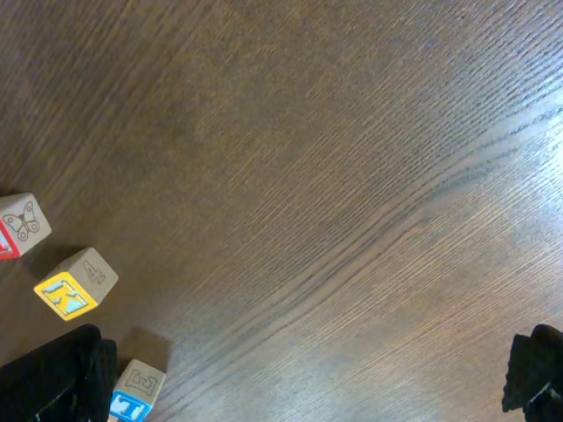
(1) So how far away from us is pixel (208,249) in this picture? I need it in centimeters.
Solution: about 25.5 cm
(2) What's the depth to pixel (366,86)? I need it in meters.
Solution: about 0.203 m
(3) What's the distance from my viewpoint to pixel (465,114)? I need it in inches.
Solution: about 8.1 in
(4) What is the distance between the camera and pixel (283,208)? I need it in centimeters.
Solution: about 23.8 cm
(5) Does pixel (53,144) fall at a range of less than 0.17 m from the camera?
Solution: nope
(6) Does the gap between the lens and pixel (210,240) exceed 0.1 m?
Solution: yep
